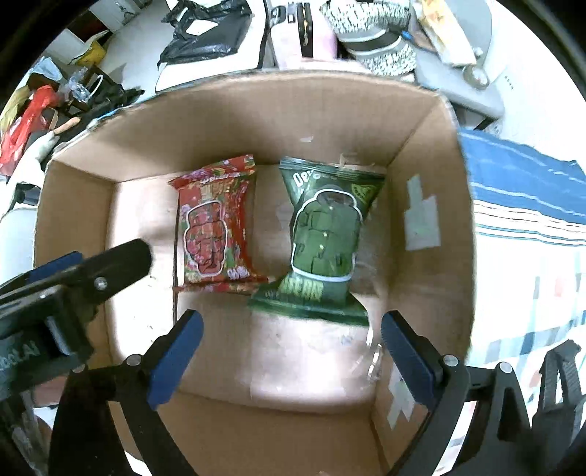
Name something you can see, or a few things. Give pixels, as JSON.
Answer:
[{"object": "green pack", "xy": [324, 238]}]

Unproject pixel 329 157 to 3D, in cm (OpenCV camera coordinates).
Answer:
(2.8, -6.7, 15.7)

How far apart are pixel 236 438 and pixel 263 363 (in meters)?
0.075

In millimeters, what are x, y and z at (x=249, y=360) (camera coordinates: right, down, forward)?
(-35, 94, 171)

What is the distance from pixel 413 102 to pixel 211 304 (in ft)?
0.639

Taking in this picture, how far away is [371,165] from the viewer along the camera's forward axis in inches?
6.41

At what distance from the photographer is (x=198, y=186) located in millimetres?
161

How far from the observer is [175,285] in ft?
0.588

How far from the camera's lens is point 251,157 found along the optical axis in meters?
0.148

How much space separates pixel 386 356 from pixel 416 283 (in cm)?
7.2

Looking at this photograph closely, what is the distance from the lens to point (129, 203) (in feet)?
0.624

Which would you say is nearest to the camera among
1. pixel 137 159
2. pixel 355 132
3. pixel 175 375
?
pixel 175 375

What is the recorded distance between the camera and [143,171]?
0.552 ft

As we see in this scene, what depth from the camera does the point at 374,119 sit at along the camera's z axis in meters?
0.099

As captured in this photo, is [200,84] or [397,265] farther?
[397,265]

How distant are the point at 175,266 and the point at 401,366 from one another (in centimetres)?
18.3

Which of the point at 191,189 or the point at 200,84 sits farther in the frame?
the point at 191,189

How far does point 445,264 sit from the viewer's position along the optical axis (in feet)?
0.308
